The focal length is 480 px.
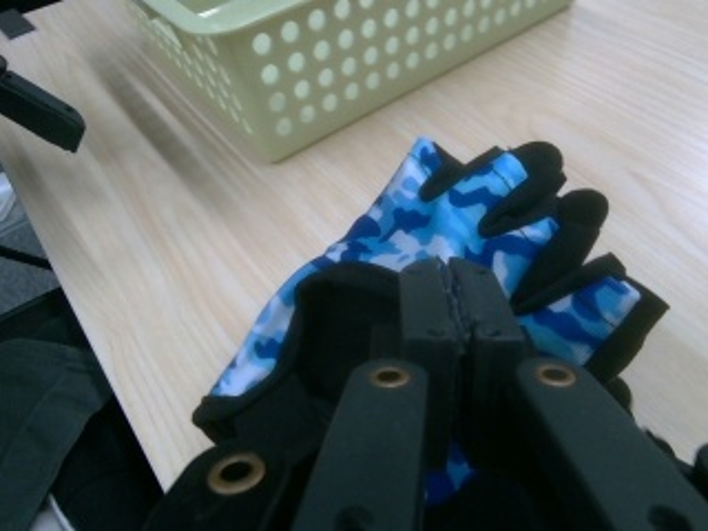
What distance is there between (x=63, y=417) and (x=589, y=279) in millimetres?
290

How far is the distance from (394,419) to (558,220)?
93 millimetres

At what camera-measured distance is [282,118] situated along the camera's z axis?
0.25 meters

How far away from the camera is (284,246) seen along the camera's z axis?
0.781 feet

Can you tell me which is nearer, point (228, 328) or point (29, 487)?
point (228, 328)

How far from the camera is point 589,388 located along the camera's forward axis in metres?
0.06

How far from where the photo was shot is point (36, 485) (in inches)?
10.29

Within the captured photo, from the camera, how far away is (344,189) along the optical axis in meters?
0.26

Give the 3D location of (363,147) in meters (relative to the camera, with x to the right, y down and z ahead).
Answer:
(0.006, -0.067, 0.275)

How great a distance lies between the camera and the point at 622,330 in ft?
0.38

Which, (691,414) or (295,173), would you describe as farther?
(295,173)

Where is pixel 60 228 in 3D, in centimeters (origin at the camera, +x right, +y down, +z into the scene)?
(-15.2, -1.9, 26.4)

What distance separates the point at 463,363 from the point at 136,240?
0.22 metres

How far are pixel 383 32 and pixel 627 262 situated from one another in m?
0.17

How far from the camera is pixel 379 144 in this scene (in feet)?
0.90

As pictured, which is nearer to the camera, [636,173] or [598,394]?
[598,394]

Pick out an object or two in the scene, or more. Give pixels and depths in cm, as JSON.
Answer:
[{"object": "glove", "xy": [450, 217], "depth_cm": 13.4}]

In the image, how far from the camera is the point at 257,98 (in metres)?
0.24
